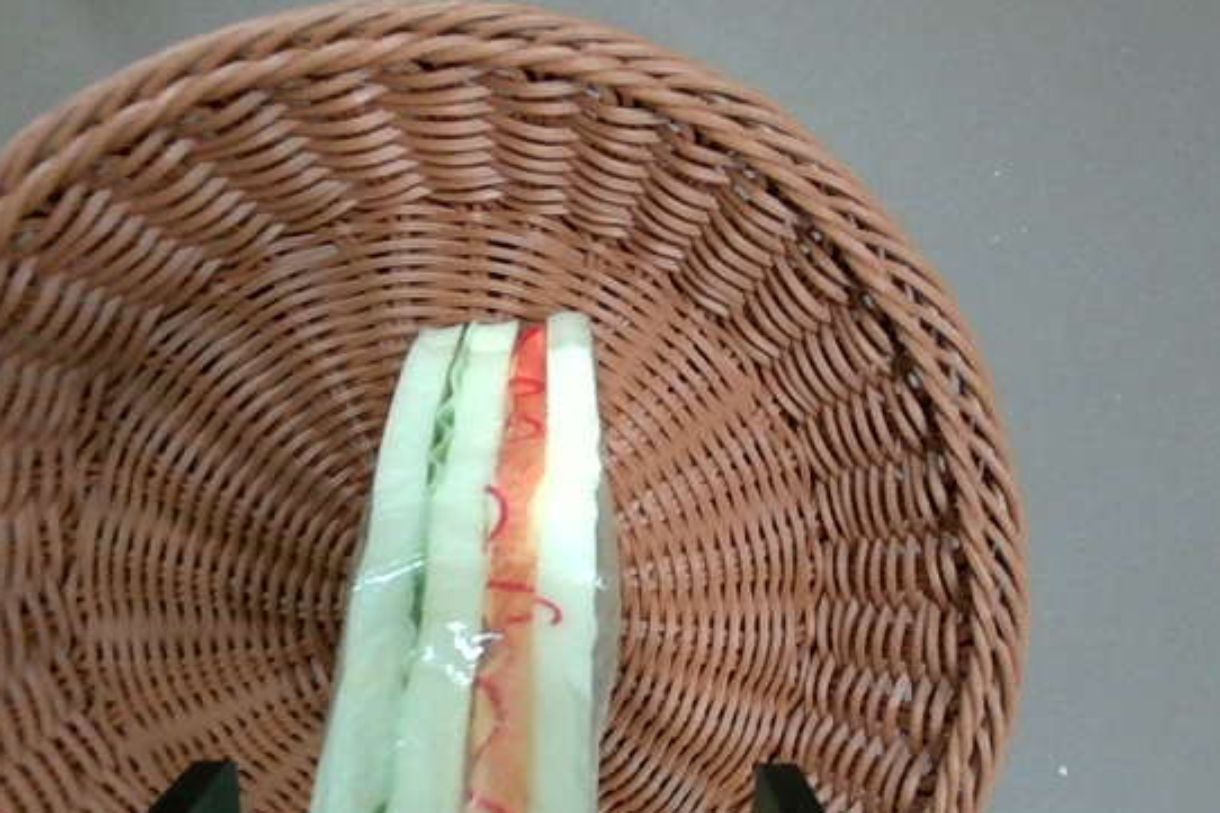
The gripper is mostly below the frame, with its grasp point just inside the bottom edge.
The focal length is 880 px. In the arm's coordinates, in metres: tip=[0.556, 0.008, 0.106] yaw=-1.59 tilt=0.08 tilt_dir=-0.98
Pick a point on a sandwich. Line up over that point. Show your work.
Sandwich: at (482, 663)
Where the gripper would land: (503, 775)
Gap right in the image ~ -0.003 m
Gap up in the image ~ 0.020 m
Image right, in the arm's axes = (cos(yaw), sin(yaw)) = (cos(-1.59), sin(-1.59)) = (-0.019, -1.000)
Image up, in the arm's axes = (-sin(yaw), cos(yaw)) = (1.000, -0.019)
Move = gap right * image right + gap up * image up = -0.003 * (-0.019, -1.000) + 0.020 * (1.000, -0.019) = (0.020, 0.003) m
Target = tip + move = (0.556, 0.008) + (0.020, 0.003) = (0.576, 0.011) m
Length of the move = sqrt(0.020**2 + 0.003**2) = 0.02022 m
Lined up already (within 0.02 m)? 0.02022 >= 0.02, so no
